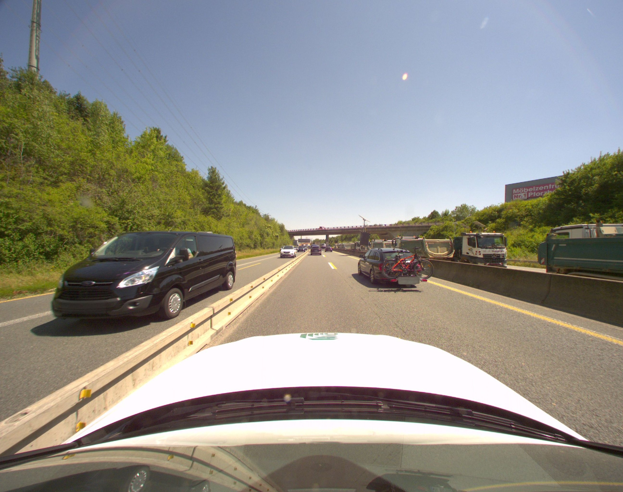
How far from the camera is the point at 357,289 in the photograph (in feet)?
26.7

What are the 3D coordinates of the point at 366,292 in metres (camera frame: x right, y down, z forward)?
(1.65, 1.55, 7.59)

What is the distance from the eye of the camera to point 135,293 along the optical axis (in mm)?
5079

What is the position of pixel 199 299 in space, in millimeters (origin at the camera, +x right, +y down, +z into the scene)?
(-3059, 1413, 6114)

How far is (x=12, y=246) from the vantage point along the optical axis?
9.77 metres

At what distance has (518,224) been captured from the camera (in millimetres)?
42933

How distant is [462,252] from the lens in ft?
63.7

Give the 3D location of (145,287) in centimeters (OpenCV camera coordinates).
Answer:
(-378, 94, 517)

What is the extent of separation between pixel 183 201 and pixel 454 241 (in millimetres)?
27331

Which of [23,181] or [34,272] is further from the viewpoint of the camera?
[23,181]

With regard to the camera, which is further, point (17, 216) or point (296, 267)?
point (296, 267)

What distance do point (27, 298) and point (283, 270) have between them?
894 cm

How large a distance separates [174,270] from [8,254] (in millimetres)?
10127

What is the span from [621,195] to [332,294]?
40990 millimetres

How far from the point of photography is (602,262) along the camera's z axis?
7969mm

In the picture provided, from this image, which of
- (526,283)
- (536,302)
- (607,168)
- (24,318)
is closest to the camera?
(24,318)

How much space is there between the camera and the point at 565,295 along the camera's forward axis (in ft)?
18.4

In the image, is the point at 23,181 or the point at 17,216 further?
the point at 23,181

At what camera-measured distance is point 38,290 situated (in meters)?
8.15

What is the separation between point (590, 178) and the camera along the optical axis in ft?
104

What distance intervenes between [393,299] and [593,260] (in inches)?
297

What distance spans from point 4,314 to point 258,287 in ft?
18.5

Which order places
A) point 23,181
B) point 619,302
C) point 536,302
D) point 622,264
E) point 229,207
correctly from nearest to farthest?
point 619,302
point 536,302
point 622,264
point 23,181
point 229,207
